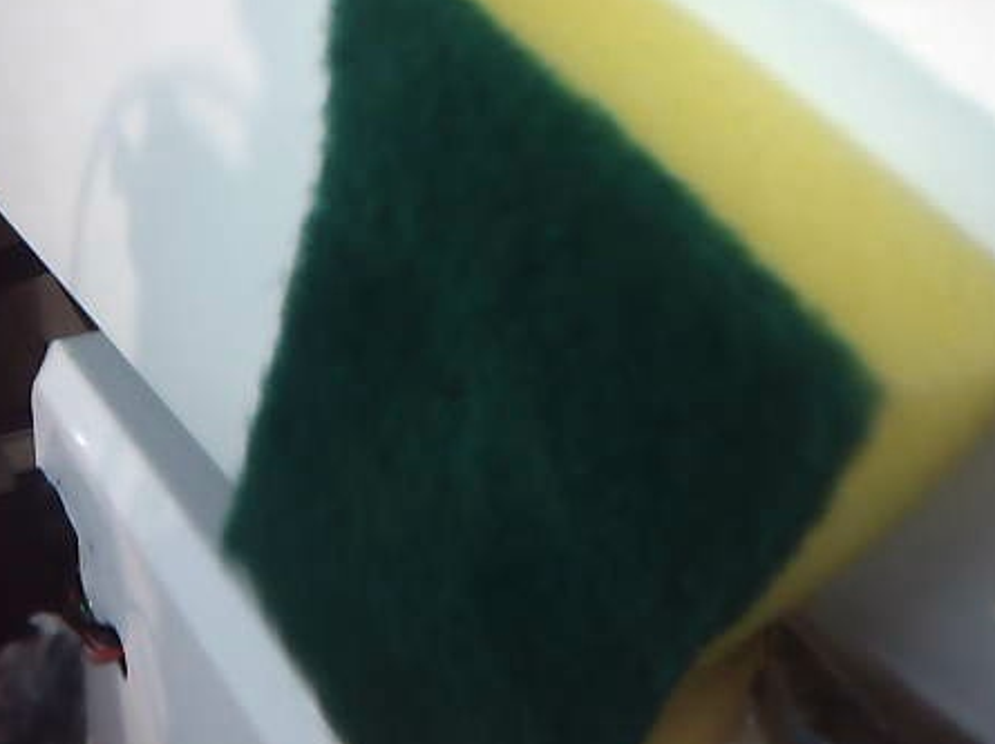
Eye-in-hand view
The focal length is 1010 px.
What's the sideways correction so the jaws line up with the sponge located at (631, 347), in millimeters? Right by 18 mm.
Teleop check: in the wrist view, should I jog up or down to line up with the sponge located at (631, 347), and how far, in millimeters? Up by 32 mm.
